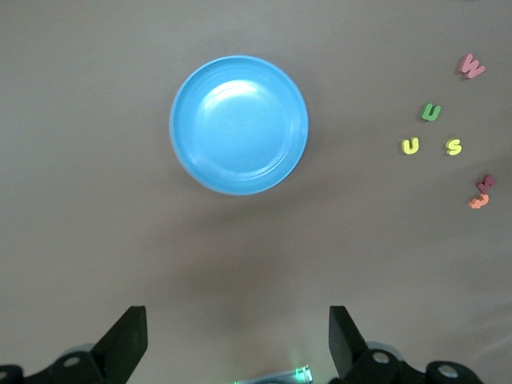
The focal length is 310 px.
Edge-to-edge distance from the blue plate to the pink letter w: 9.3 inches
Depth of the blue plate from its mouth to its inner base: 0.8 inches
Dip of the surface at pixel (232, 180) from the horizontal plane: 24°
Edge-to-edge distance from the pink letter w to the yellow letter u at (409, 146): 4.3 inches
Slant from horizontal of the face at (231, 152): 1°
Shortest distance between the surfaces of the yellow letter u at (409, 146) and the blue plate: 6.2 inches
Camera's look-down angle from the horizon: 72°
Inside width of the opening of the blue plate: 7.4 inches
